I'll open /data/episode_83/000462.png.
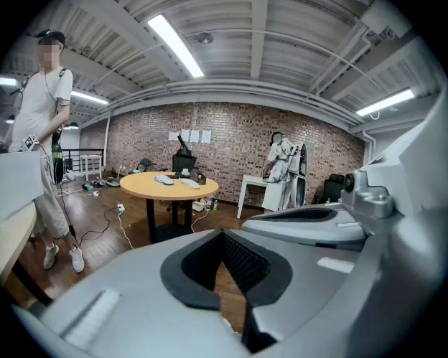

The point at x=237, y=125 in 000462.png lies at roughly 225cm from the camera.
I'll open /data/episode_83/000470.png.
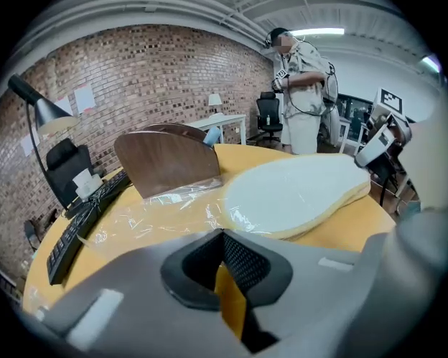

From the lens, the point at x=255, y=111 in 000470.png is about 247cm away.
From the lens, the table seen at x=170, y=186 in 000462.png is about 84cm away.
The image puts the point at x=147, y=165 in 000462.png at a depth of 257cm.
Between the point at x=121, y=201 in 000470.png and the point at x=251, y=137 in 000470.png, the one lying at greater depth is the point at x=251, y=137 in 000470.png.
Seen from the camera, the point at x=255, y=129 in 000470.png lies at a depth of 272cm.
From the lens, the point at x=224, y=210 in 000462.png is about 224cm away.
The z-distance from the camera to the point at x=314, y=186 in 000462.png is 217cm.
